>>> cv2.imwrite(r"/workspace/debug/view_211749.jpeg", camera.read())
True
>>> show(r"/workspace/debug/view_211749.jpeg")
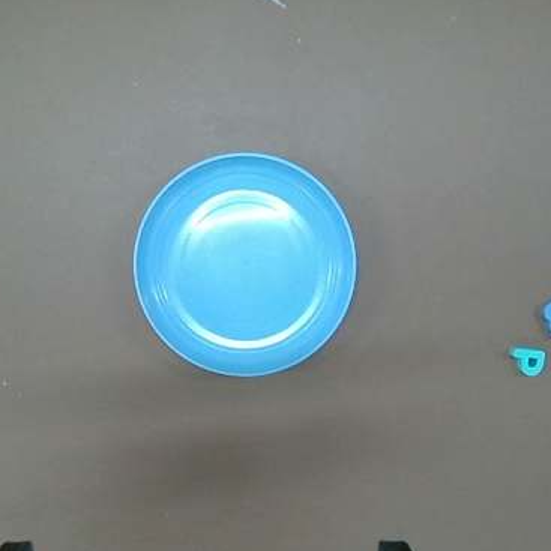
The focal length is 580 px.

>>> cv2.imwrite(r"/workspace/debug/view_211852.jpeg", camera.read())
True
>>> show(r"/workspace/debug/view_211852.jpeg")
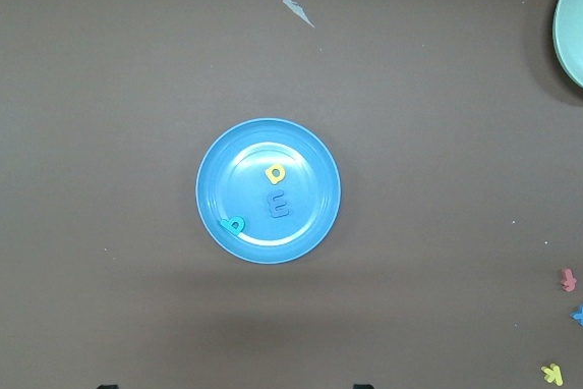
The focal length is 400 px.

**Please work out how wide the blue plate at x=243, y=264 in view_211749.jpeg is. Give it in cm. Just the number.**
19.9

